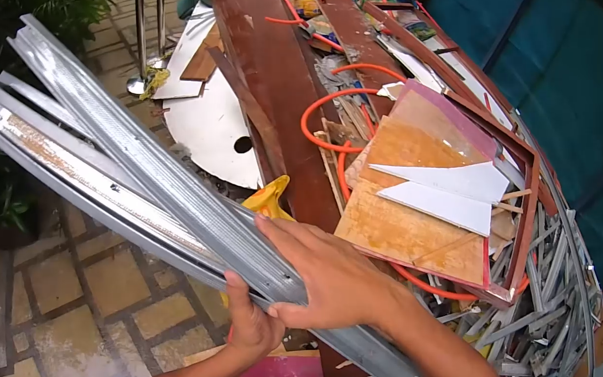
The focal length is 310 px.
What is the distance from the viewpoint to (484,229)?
2.856 ft

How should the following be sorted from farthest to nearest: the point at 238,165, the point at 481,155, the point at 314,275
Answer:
the point at 238,165 → the point at 481,155 → the point at 314,275

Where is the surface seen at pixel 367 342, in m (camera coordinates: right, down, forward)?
(0.097, 0.210, 0.374)

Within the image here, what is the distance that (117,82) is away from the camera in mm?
2102

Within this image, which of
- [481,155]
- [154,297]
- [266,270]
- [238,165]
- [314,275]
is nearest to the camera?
[314,275]

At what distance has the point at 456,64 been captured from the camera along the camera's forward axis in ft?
6.231

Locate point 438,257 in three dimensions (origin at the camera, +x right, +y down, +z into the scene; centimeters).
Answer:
(41.6, 20.3, 83.0)

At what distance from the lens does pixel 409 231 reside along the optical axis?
908 millimetres

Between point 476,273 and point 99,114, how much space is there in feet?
3.241

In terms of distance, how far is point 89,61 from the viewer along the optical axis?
2165 mm

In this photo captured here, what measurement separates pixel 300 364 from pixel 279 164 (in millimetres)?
950

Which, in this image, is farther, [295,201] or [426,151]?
[295,201]

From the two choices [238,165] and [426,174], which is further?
[238,165]

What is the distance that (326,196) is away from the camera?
1147 mm

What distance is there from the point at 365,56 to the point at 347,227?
932mm

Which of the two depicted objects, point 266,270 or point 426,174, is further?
point 426,174

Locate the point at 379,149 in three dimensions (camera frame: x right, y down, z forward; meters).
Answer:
(0.269, -0.132, 1.021)

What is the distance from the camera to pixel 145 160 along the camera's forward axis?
0.986 ft

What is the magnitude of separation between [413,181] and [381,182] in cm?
11.3

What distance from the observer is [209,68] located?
2.109 meters

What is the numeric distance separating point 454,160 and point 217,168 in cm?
127.6

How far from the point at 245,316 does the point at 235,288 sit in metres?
0.041

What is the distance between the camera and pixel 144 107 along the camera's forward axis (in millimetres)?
2030
